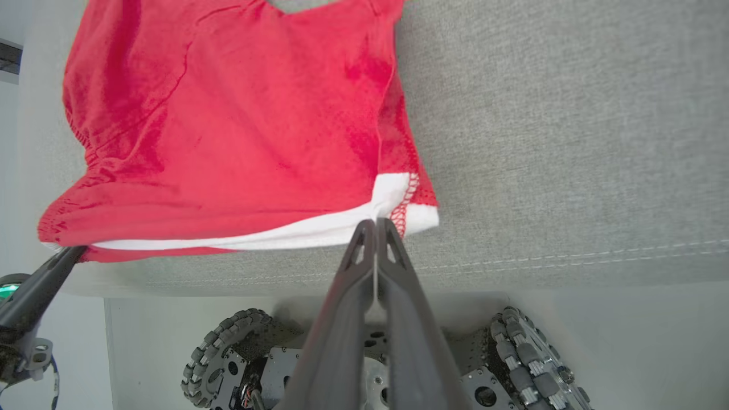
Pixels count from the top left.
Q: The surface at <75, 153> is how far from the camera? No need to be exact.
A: ~27 cm
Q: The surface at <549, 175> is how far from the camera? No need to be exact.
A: ~13 cm
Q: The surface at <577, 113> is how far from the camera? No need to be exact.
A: ~13 cm
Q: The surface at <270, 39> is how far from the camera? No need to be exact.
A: ~17 cm
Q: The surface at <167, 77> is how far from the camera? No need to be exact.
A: ~21 cm
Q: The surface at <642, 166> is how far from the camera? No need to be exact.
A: ~12 cm
